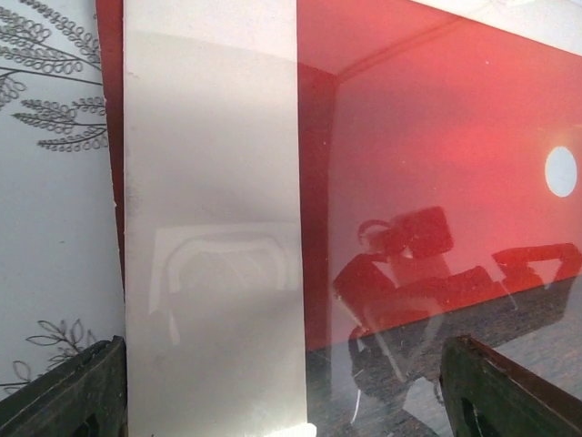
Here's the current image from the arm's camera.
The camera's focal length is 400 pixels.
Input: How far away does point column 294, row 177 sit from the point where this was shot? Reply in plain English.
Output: I'd estimate 12cm.
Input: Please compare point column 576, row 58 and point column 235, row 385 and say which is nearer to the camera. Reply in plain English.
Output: Should be point column 235, row 385.
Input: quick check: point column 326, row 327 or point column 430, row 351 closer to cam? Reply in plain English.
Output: Point column 326, row 327 is closer.
